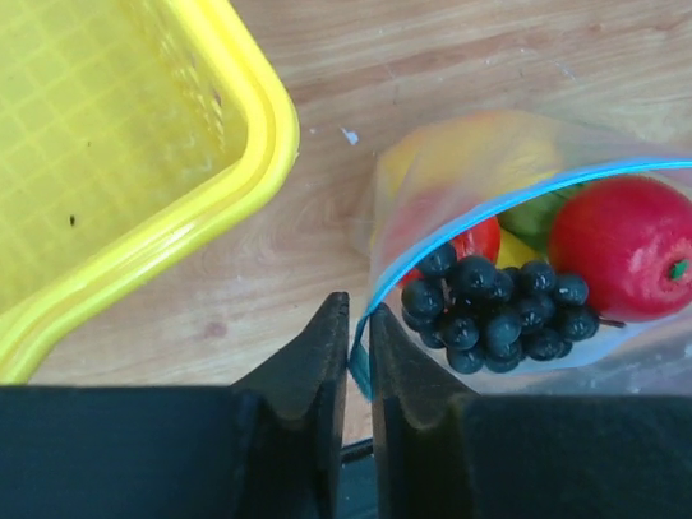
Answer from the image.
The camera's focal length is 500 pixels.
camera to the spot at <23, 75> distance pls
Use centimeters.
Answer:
Close to 33.7 centimeters.
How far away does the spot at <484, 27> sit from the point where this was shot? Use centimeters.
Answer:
It's about 36.9 centimeters away.
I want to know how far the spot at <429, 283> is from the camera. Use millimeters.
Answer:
That's 214 millimeters.
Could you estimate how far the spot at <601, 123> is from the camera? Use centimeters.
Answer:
38.4 centimeters or so.
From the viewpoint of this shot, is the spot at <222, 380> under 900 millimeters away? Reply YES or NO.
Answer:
YES
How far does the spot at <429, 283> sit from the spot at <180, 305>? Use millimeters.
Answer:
Roughly 217 millimeters.
